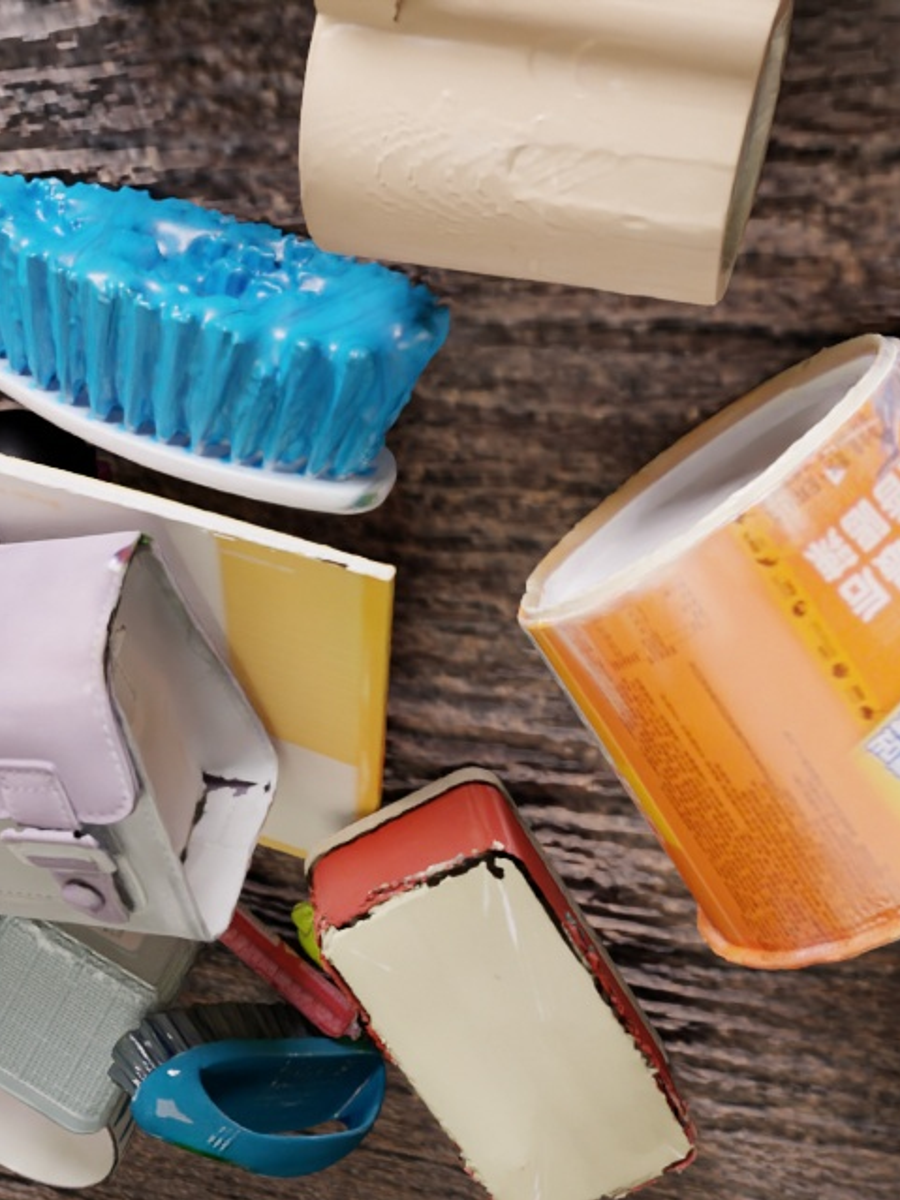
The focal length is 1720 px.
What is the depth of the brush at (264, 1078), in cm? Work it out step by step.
Edge pixels: (118, 1039), (374, 1125)
True span across the view ≈ 11.3 cm
Apparent span = √((374 - 118)² + (1125 - 1039)²) = 270 px
Depth = focal length · true span / apparent span = 1720 · 11.3 / 270 = 72.0 cm
